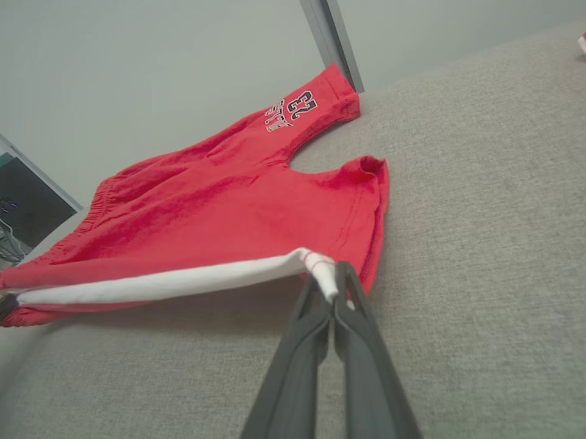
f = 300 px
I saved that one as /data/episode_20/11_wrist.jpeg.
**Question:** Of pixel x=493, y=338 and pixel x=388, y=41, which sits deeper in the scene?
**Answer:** pixel x=388, y=41

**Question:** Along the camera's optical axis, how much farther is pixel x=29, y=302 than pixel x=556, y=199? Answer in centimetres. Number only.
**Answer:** 10.0

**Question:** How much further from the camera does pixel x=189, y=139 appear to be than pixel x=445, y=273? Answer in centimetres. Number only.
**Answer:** 74.5

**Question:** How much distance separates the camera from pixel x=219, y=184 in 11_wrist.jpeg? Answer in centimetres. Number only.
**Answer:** 27.2

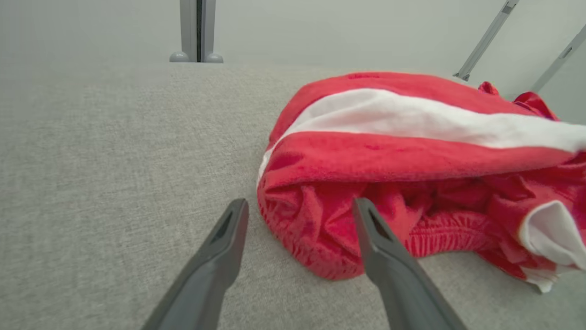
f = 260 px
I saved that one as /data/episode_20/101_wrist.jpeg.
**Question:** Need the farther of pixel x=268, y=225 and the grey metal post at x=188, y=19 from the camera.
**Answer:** grey metal post at x=188, y=19

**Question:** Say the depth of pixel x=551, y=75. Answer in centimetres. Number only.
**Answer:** 90.5

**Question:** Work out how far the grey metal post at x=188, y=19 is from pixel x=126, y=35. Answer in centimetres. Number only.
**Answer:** 12.0

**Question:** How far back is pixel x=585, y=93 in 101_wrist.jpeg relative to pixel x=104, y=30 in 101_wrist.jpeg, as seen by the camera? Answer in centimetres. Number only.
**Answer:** 31.5

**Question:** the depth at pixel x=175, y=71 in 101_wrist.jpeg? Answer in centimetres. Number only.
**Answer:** 26.4

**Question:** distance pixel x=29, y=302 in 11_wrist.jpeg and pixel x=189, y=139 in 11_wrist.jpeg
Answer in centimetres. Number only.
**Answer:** 71.0

